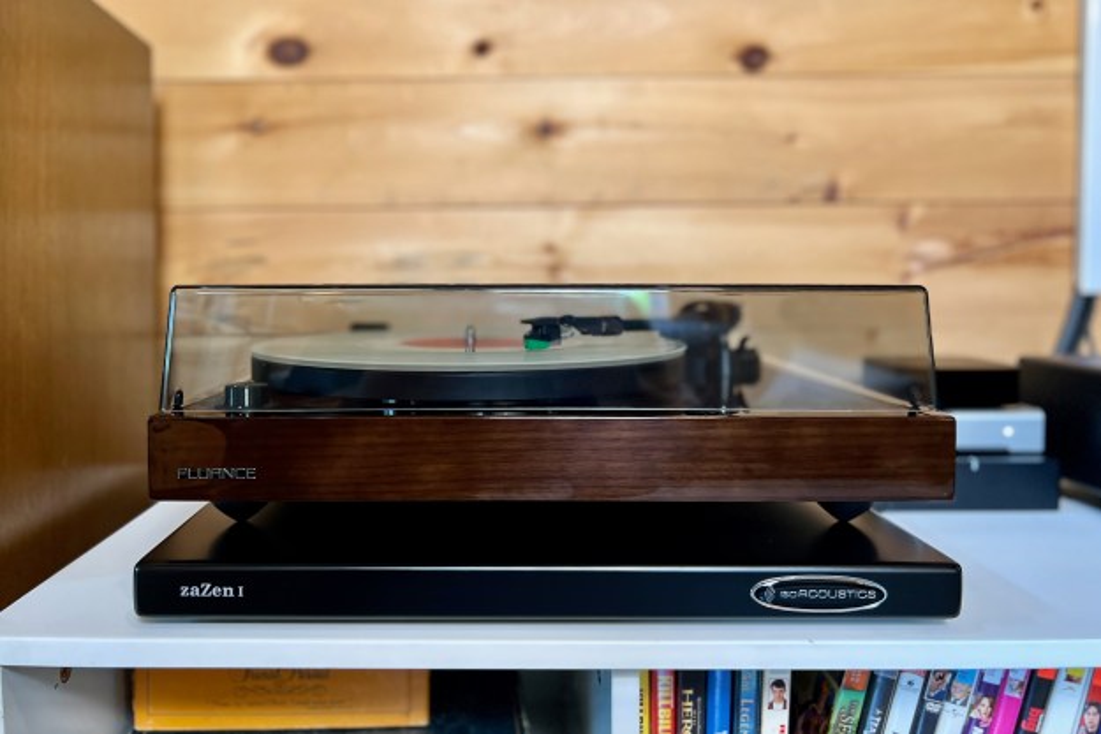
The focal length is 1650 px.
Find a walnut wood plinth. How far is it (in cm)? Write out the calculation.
Pixel: (552, 455)
Endpoints: (150, 455), (953, 455)
Size in the image = 953 - 150 = 803 px
Real size ≈ 44.3 cm
Distance = focal length * real size / size in the image = 1650 * 44.3 / 803 = 91.0 cm
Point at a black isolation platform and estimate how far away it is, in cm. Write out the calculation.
Pixel: (543, 565)
Endpoints: (141, 565), (959, 572)
Size in the image = sqrt((959 - 141)^2 + (572 - 565)^2) = 818 px
Real size ≈ 45.4 cm
Distance = focal length * real size / size in the image = 1650 * 45.4 / 818 = 91.6 cm
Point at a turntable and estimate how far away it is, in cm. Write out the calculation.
Pixel: (550, 398)
Endpoints: (162, 398), (931, 398)
Size in the image = 931 - 162 = 769 px
Real size ≈ 43.7 cm
Distance = focal length * real size / size in the image = 1650 * 43.7 / 769 = 93.8 cm
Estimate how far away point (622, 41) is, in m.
1.408
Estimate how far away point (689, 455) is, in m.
0.910
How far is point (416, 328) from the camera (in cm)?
109.4
